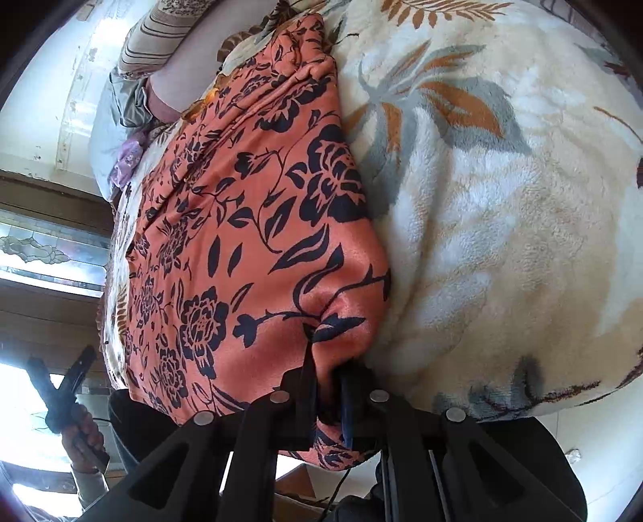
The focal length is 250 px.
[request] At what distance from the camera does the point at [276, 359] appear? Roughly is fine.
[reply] 0.15 m
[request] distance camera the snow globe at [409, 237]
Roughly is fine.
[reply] I'd need a view that shows the snow globe, and this one doesn't.
